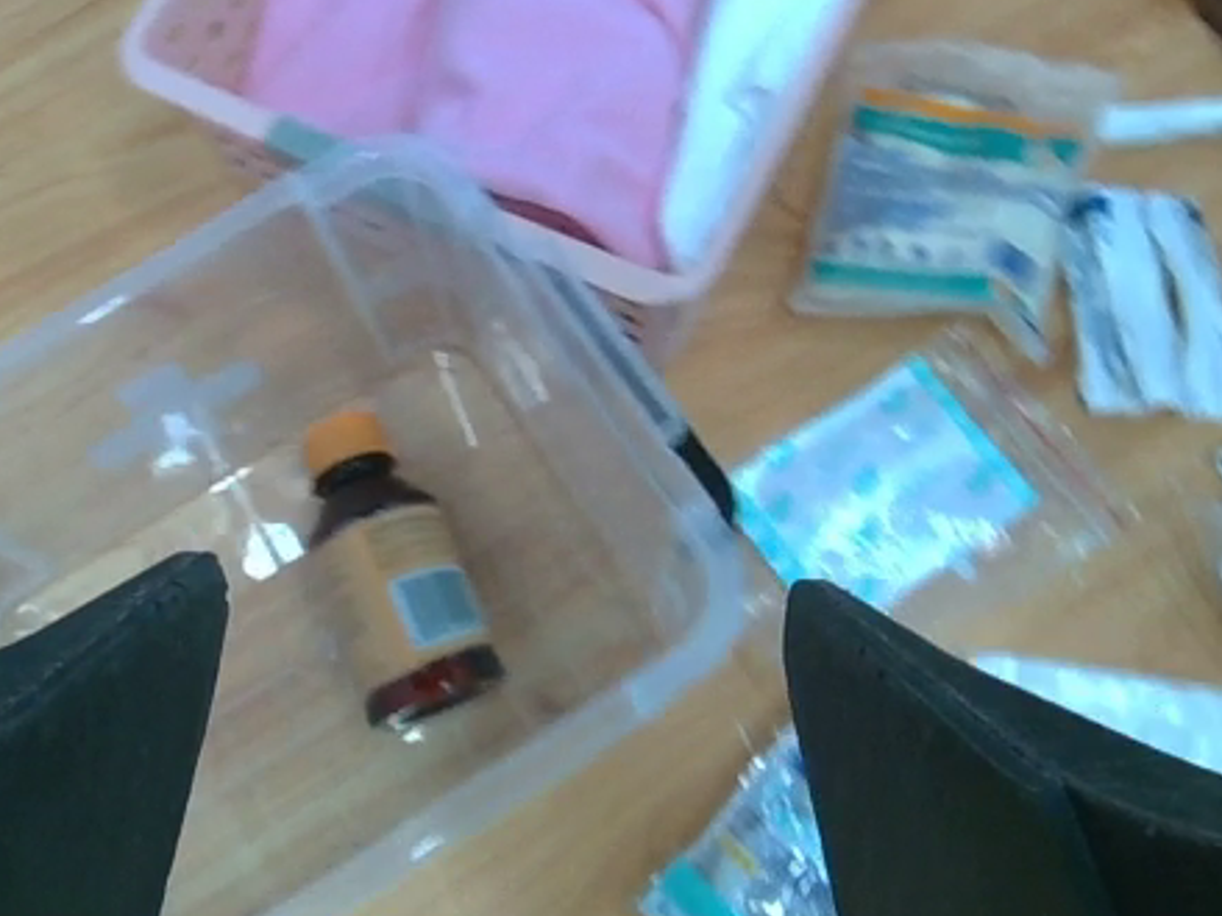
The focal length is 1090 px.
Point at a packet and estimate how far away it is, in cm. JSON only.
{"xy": [961, 154], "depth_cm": 38.9}
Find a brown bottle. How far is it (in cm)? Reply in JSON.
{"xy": [416, 627], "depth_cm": 32.4}
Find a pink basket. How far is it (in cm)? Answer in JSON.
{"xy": [187, 43], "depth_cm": 37.5}
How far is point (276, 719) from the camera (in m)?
0.36
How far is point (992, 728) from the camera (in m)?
0.09
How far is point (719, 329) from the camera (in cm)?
39.5
